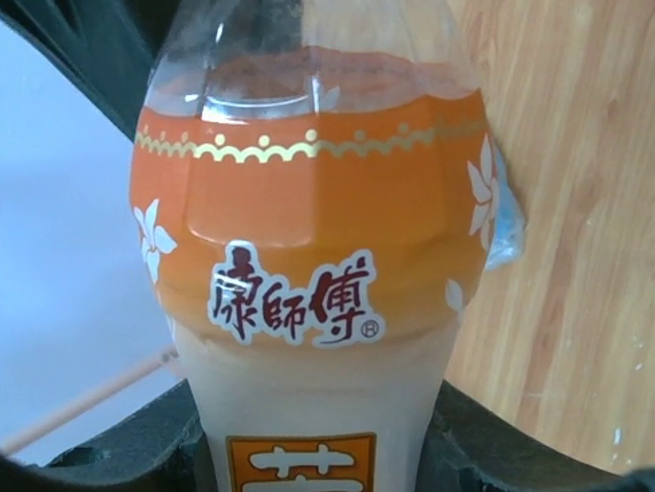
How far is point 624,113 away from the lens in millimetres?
315

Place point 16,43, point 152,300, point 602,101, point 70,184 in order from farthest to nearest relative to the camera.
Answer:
point 152,300, point 70,184, point 16,43, point 602,101

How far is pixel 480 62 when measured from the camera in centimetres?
40.5

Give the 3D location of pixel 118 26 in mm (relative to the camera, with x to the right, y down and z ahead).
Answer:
(-33, -35, 93)

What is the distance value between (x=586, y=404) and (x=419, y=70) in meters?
0.29

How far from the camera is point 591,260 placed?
320mm

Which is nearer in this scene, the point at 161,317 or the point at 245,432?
the point at 245,432

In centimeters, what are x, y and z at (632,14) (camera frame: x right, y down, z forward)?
(16.6, -12.6, 31.9)

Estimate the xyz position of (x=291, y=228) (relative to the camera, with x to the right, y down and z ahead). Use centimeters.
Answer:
(-0.4, -0.2, 6.7)

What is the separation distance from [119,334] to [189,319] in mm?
640

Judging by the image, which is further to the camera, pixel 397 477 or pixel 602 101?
pixel 602 101

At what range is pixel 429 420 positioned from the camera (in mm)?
87

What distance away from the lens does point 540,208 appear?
0.35 metres

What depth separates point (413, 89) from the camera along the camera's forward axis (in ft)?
0.23

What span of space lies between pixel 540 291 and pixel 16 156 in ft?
1.68

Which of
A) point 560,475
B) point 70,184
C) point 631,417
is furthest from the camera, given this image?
point 70,184

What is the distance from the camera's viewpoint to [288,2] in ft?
0.23

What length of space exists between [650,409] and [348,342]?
273 mm

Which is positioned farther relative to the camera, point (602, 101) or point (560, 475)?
point (602, 101)

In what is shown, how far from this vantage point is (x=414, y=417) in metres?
0.08

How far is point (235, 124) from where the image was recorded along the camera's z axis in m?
0.07
